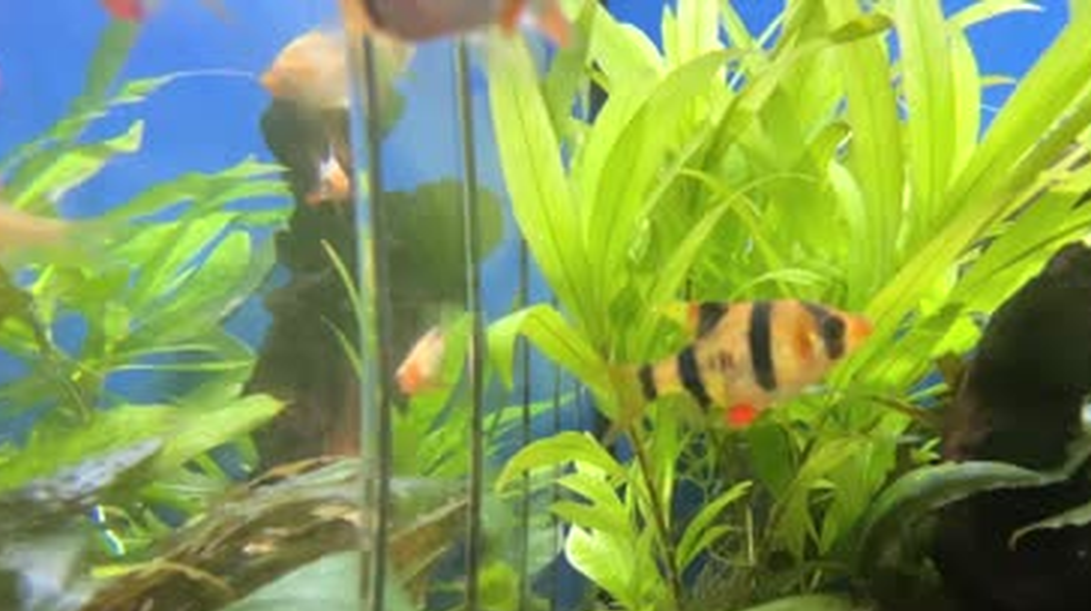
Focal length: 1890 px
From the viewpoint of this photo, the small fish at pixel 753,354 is 18.2 in away.
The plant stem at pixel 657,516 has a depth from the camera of 20.9 in.
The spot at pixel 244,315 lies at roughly 17.9 in from the camera.
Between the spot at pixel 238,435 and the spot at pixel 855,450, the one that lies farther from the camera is the spot at pixel 855,450.
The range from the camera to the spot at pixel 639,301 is 20.5 in.
